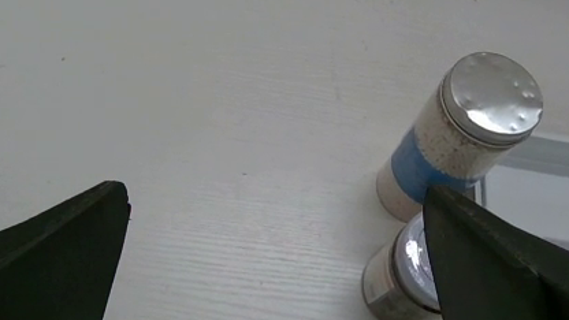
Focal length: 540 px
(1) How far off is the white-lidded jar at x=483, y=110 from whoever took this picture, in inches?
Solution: 11.7 in or so.
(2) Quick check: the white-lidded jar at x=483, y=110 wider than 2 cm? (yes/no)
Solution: yes
